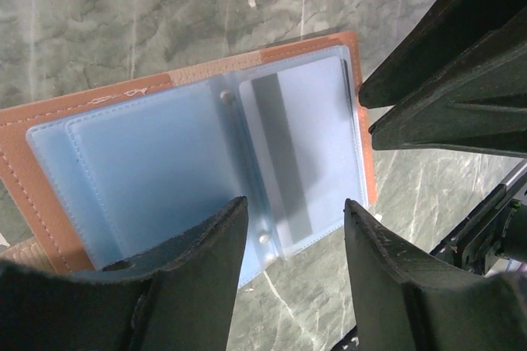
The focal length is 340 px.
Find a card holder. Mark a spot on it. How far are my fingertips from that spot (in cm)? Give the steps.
Where the fingertips would meet: at (295, 205), depth ≈ 14.9 cm
Card holder: at (148, 159), depth ≈ 12.1 cm
Ahead = object depth - fingertip depth = 12.1 - 14.9 = -2.8 cm
Right of the fingertips ≈ -5.2 cm
Down from the fingertips ≈ -2.0 cm
Distance = √(ahead² + right² + down²) = √((-2.8)² + (-5.2)² + (-2.0)²) = 6.2 cm
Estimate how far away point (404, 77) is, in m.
0.16
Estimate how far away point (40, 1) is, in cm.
10.2
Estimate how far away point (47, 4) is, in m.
0.10
